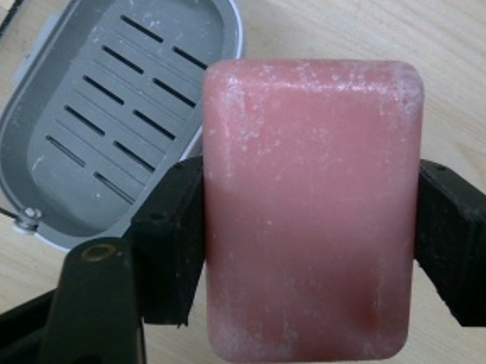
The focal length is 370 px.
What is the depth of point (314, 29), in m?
0.200
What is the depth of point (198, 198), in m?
0.083
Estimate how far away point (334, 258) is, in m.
0.080
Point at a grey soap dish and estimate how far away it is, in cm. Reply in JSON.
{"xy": [75, 119], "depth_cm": 17.0}
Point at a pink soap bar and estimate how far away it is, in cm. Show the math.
Pixel: (312, 126)
Edges: (207, 210), (414, 210)
Apparent size = 414 - 207 = 207 px
True size ≈ 4.6 cm
Distance = focal length * true size / apparent size = 370 * 4.6 / 207 = 8.2 cm
